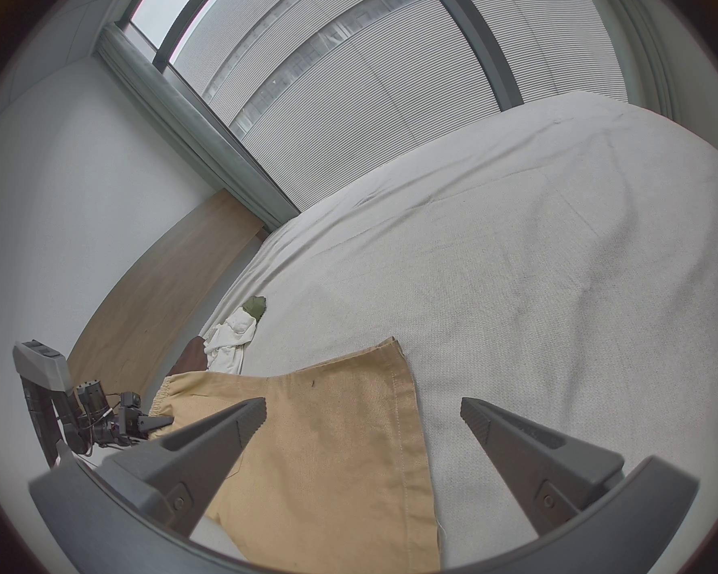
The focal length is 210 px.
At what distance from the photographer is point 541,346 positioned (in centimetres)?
12.8

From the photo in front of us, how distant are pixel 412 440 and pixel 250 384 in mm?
286

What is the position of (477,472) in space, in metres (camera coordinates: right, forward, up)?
(0.081, 0.099, -0.126)

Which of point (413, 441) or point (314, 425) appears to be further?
point (314, 425)

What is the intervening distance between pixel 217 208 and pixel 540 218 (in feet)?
4.917

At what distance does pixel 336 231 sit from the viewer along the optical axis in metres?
0.576

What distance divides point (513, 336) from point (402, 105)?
44.54 inches

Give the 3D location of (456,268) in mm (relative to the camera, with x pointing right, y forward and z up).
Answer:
(119, 241, 23)

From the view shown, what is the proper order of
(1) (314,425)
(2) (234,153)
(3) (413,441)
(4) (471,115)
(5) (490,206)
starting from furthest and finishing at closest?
(2) (234,153) > (4) (471,115) > (5) (490,206) > (1) (314,425) > (3) (413,441)

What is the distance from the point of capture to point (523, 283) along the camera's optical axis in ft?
0.565

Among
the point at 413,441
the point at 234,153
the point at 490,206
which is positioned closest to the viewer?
the point at 413,441

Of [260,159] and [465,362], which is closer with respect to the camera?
[465,362]

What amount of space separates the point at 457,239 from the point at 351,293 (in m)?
0.180

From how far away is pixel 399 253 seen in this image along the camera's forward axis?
333 mm

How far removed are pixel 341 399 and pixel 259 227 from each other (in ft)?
4.610

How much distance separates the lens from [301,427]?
0.722 feet

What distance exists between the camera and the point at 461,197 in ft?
1.094

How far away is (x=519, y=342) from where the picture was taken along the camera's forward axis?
0.468 ft

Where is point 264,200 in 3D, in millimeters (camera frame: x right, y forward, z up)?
(-600, 1215, 554)

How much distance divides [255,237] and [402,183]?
1160mm

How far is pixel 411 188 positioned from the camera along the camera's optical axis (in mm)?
486

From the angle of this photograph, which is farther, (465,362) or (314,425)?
(314,425)

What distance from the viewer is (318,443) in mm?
192
